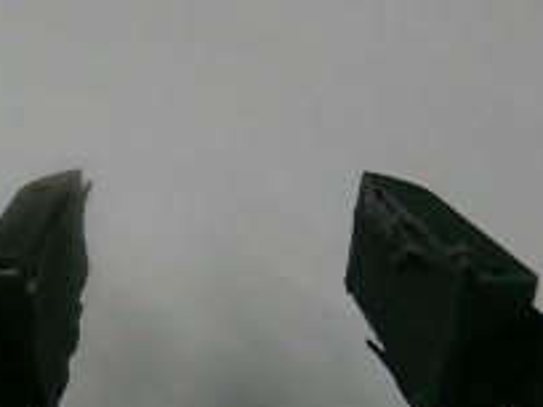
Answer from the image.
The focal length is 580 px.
In this image, the depth of the point at (456, 275) is roughly 0.078 m.
In this image, the depth of the point at (115, 65) is roughly 0.240 m.
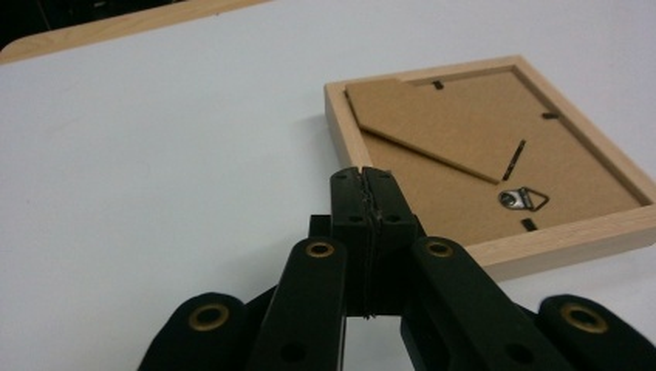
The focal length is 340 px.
In this image, the depth of the point at (491, 187) is roughly 0.144 m.
In this image, the depth of the point at (576, 27) is roughly 0.268 m.
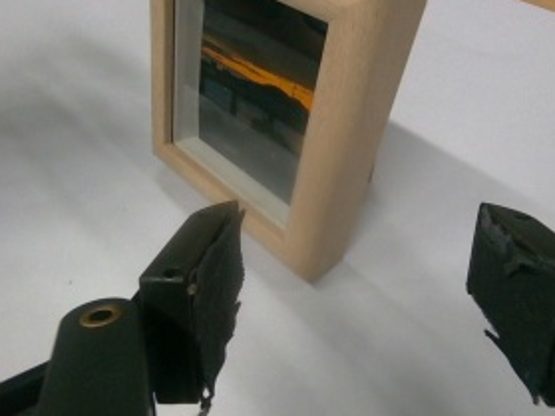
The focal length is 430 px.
In this image, the depth of the point at (442, 60) is roughly 0.284 m.
In this image, the depth of the point at (510, 42) is roughly 0.287 m.
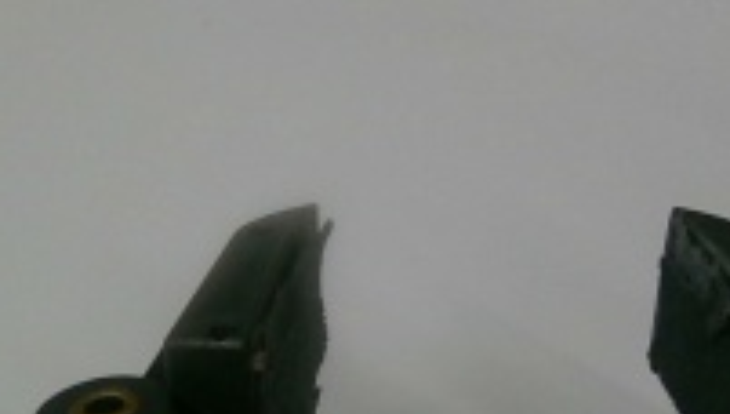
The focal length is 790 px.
In this image, the depth of the point at (477, 114) is roughly 0.238 m.
In this image, the depth of the point at (350, 183) is roughly 0.217 m.
